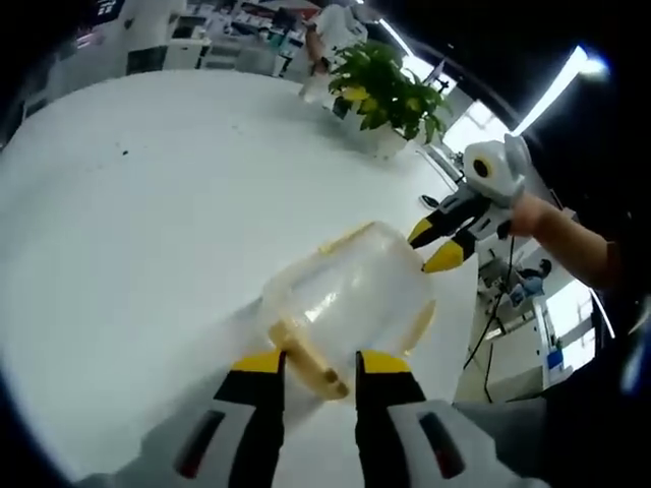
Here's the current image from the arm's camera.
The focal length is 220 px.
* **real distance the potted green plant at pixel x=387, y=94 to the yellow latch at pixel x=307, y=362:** 0.572 metres
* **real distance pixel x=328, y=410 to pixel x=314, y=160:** 0.405 metres
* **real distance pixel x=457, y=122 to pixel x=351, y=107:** 5.515 metres
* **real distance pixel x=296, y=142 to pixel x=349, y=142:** 0.223 metres
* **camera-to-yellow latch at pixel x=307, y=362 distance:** 0.108 metres
